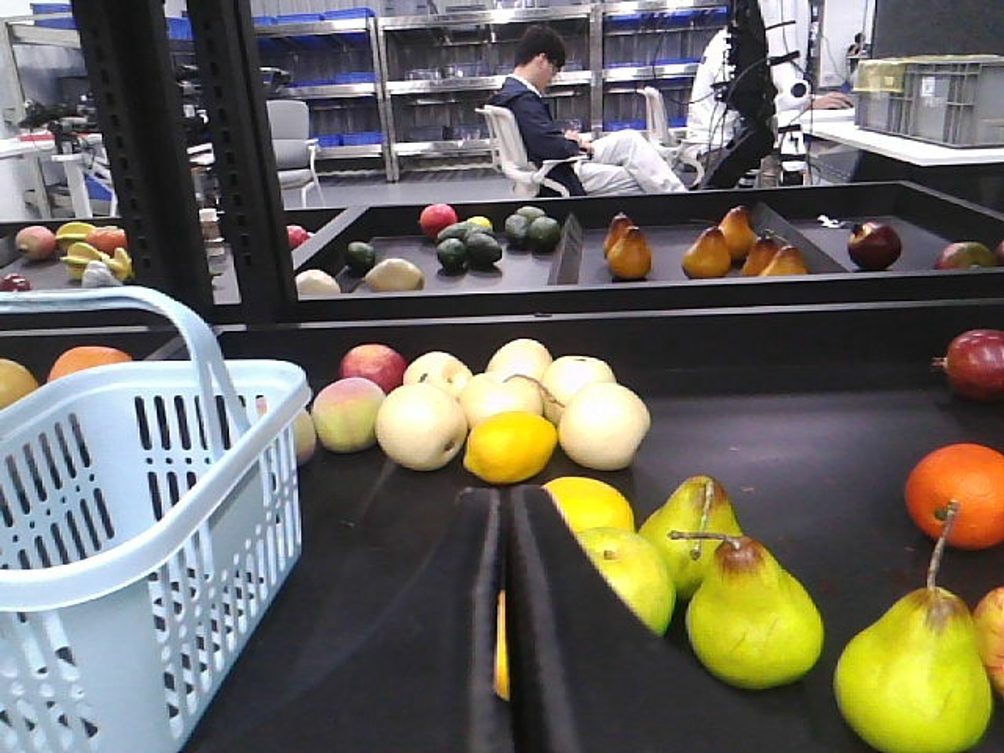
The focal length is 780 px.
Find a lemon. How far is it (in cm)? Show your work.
Position in the image: (510, 446)
Endpoints: (466, 447), (554, 447)
Apparent span = 554 - 466 = 88 px
Real span ~ 8.1 cm
Depth = focal length * real span / apparent span = 780 * 8.1 / 88 = 71.8 cm
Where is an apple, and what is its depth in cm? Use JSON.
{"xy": [873, 243], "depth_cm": 122.2}
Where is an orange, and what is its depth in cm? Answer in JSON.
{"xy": [963, 471], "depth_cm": 55.9}
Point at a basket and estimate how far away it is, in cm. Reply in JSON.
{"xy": [151, 501], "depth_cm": 63.2}
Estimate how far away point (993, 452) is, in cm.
57.1
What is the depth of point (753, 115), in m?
2.485
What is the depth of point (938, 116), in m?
2.125
